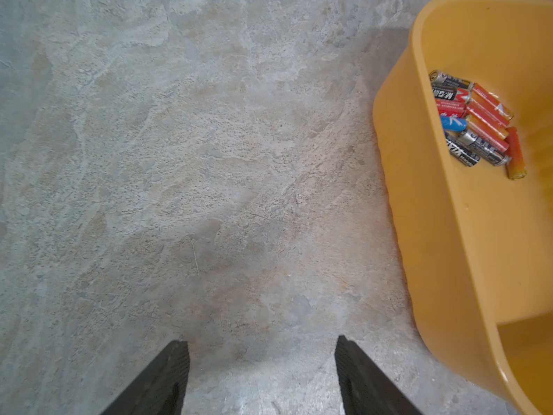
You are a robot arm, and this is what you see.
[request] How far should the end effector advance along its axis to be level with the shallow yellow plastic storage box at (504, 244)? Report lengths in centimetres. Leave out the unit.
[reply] 9.4
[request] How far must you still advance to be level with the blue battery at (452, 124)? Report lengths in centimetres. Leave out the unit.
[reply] 14.5
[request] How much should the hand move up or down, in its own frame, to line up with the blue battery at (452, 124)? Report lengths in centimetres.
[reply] up: 6.2
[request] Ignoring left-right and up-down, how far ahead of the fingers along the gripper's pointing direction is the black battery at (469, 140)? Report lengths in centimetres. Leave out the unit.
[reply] 14.0
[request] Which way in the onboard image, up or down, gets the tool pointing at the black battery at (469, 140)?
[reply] up
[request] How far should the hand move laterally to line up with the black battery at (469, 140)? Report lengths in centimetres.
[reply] right: 17.2
